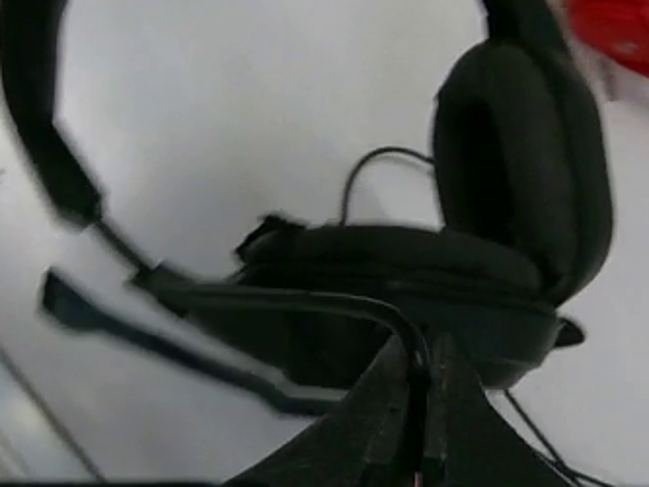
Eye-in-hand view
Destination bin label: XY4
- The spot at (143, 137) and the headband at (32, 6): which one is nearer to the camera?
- The headband at (32, 6).
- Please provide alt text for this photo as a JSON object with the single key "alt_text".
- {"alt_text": "A blurry close-up of a black headset with padded ear cups lying on a pale surface, with a dark gripper at the bottom edge."}
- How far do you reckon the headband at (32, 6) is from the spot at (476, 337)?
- Around 14.1 cm.
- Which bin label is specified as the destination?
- Bin label XY4
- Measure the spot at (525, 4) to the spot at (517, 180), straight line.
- Around 6.1 cm.
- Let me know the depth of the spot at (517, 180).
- Around 23.2 cm.
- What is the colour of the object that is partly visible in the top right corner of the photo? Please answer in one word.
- Red
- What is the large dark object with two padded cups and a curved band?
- It is a headset.
